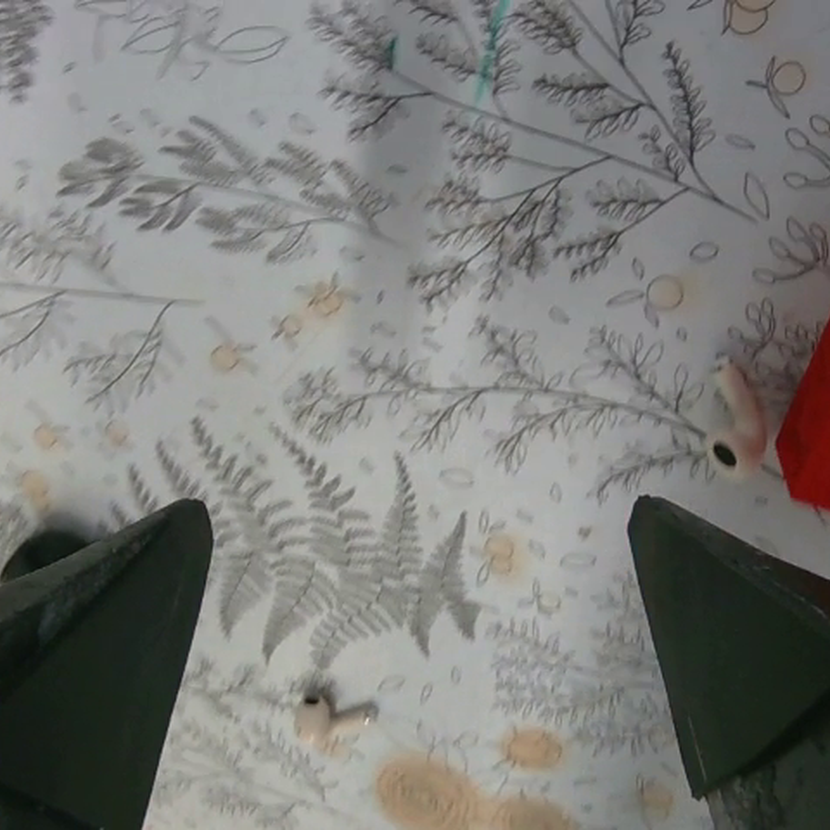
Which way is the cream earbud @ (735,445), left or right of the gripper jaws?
right
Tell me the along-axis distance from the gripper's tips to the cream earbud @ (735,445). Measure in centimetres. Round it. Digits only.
3
